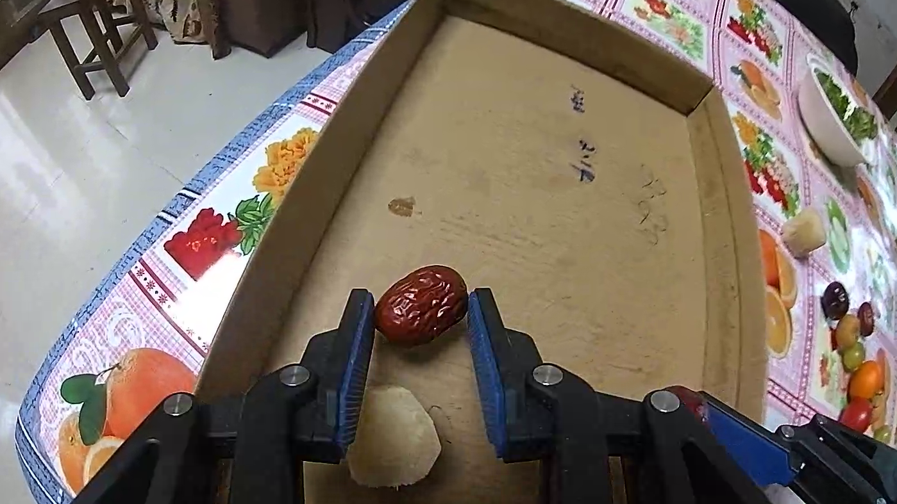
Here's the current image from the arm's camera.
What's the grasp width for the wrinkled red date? Approximately 2 centimetres
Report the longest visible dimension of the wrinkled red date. Approximately 3 centimetres
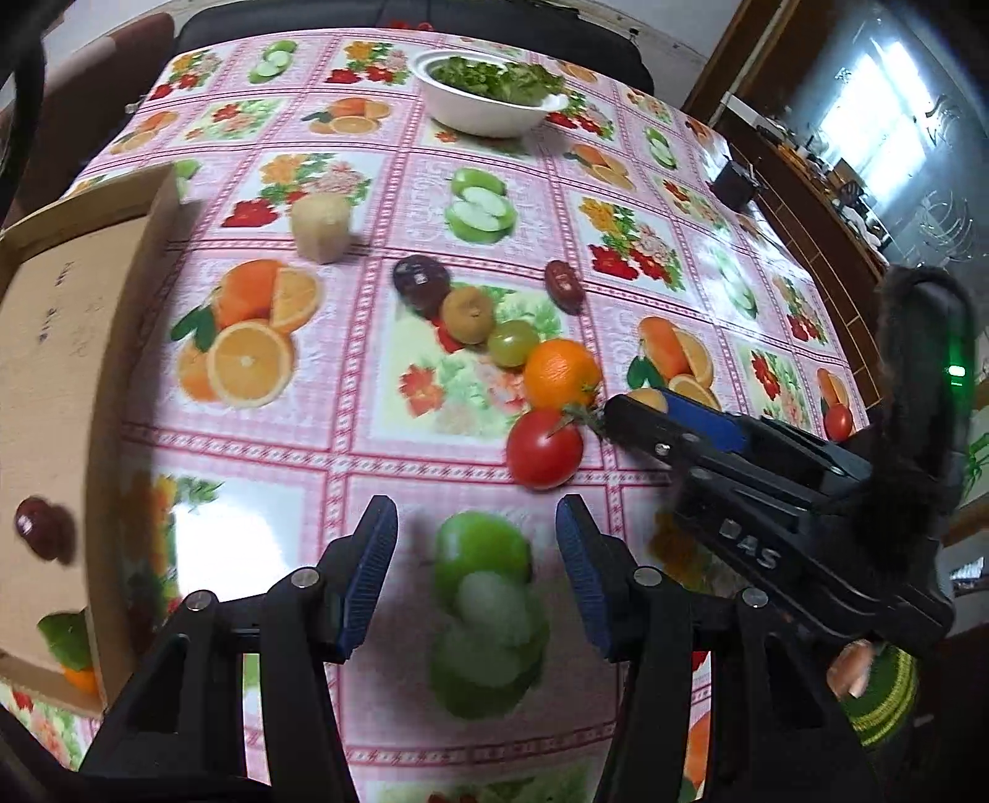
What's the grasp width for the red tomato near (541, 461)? Approximately 3 centimetres
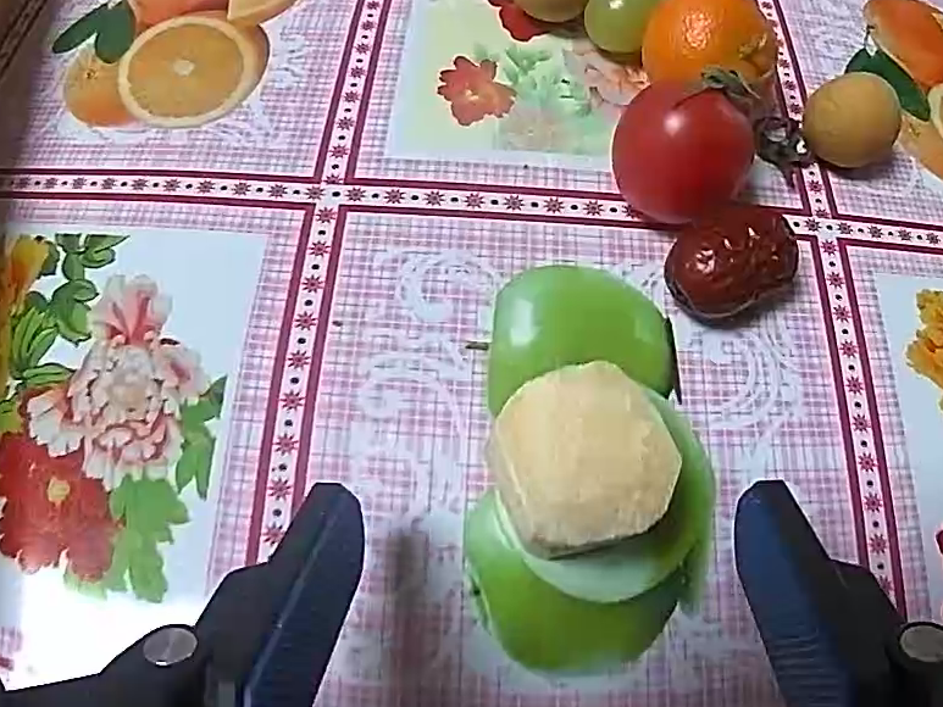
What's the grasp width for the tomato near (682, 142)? Approximately 3 centimetres
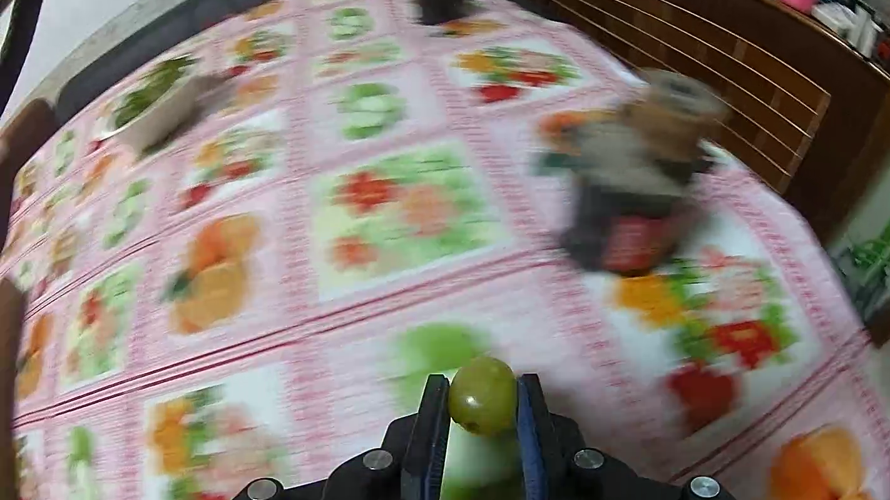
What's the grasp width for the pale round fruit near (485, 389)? Approximately 2 centimetres
